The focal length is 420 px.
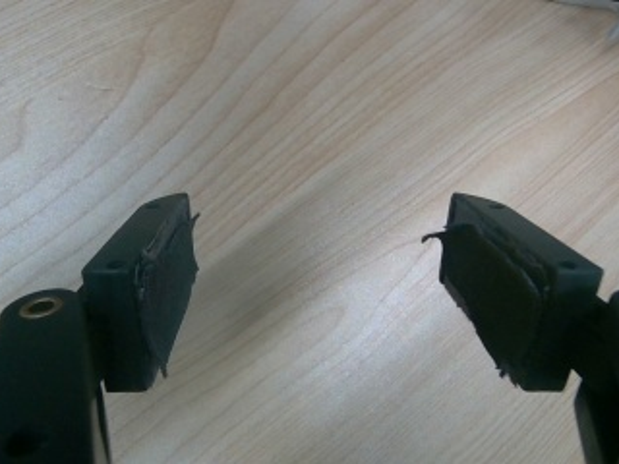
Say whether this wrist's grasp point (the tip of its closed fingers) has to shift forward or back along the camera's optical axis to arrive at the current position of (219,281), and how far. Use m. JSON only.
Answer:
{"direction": "forward", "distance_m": 0.041}

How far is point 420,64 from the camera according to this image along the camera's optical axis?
185 millimetres

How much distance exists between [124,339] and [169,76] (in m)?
0.12

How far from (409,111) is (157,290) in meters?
0.14

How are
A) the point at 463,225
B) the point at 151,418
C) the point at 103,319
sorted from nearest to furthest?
the point at 103,319 → the point at 463,225 → the point at 151,418

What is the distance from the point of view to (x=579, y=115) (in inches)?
7.78

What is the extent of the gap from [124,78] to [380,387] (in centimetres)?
15.4

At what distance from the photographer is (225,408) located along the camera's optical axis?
149mm

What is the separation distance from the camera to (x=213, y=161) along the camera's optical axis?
161 millimetres

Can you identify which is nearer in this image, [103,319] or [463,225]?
[103,319]

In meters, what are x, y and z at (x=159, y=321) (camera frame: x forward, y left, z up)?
(0.083, 0.030, -0.018)

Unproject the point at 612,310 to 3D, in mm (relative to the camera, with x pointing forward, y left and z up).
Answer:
(71, -50, -13)

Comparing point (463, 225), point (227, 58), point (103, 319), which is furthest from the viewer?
point (227, 58)

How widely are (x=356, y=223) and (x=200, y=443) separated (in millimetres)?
100

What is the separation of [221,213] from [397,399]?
0.322 feet

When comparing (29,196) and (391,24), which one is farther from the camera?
(391,24)

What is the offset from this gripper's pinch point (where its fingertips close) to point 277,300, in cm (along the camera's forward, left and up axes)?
(4.5, 1.6, -1.8)

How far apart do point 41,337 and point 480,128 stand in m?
0.18

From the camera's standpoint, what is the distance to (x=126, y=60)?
0.16 m

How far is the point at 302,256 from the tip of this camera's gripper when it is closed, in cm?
4.9

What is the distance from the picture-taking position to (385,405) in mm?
161

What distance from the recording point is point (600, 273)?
73mm

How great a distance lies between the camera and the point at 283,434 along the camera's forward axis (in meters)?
0.15

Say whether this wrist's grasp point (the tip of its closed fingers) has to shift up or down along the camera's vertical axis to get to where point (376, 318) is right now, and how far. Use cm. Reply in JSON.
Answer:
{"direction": "down", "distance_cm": 2.6}

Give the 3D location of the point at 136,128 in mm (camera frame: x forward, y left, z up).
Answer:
(156, 66, 39)

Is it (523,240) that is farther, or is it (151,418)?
(151,418)

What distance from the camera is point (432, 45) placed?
0.614 ft
